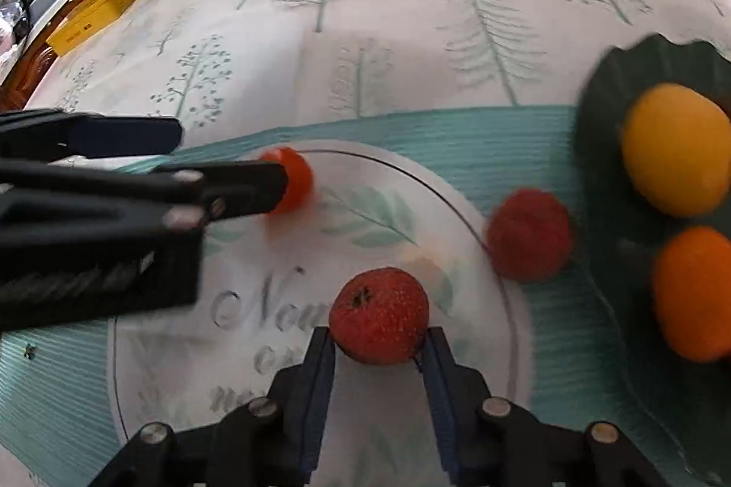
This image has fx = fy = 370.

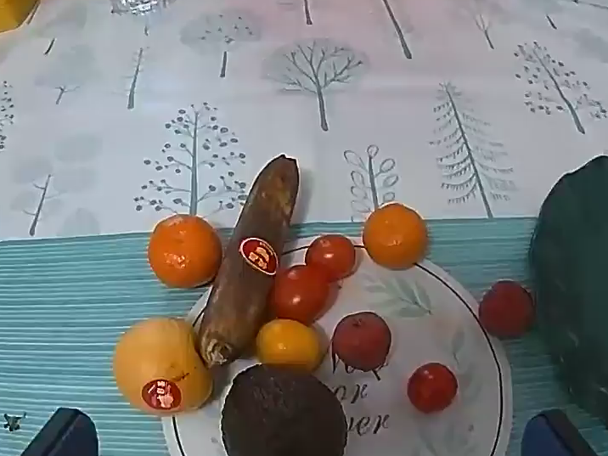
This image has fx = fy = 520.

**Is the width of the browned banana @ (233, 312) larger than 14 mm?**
Yes

